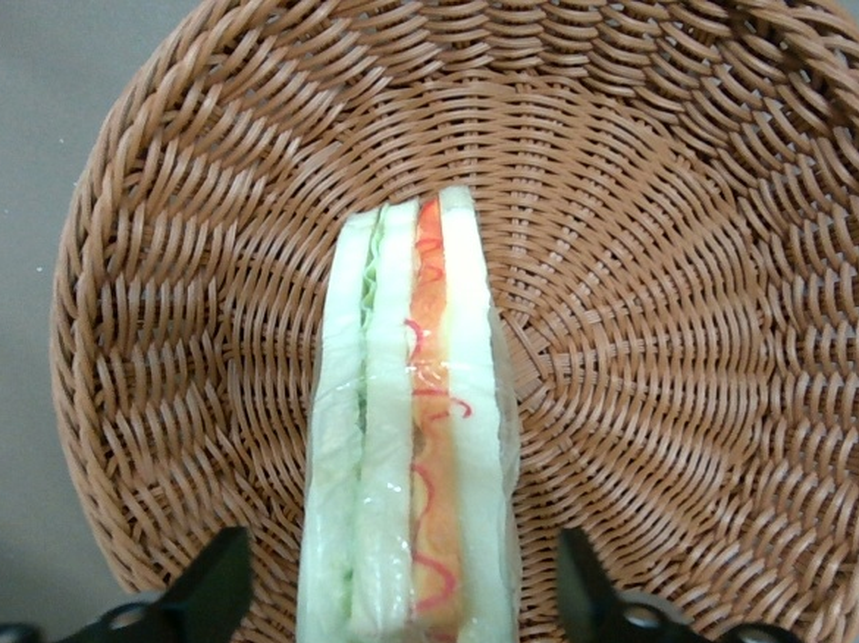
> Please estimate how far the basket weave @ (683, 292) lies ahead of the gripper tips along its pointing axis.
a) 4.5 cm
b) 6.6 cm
b
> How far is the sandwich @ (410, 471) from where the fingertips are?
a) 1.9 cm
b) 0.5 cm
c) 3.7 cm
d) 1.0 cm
c
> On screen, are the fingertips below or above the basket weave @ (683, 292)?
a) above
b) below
b
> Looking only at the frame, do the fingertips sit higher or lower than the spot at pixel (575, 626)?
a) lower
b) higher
b
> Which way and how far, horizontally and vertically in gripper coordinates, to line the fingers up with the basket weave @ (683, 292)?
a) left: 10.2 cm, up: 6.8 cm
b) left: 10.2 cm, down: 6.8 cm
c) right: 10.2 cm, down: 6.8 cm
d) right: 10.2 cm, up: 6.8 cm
d
